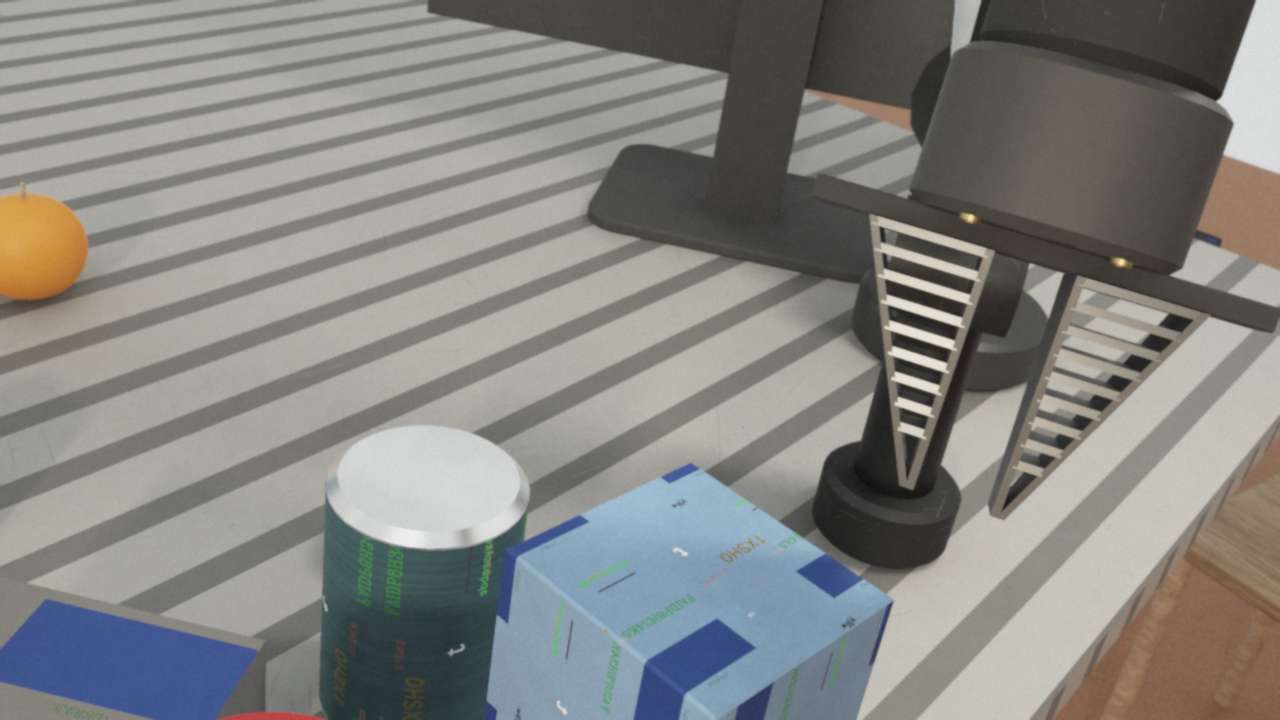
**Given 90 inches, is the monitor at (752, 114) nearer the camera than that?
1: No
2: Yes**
2

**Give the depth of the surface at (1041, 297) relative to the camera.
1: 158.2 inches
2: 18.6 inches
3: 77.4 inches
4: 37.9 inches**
4

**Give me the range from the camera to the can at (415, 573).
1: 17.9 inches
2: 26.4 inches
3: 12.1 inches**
1

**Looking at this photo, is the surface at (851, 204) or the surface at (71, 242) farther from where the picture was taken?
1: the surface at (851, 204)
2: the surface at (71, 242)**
2

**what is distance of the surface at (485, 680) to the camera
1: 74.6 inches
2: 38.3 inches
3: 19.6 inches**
3

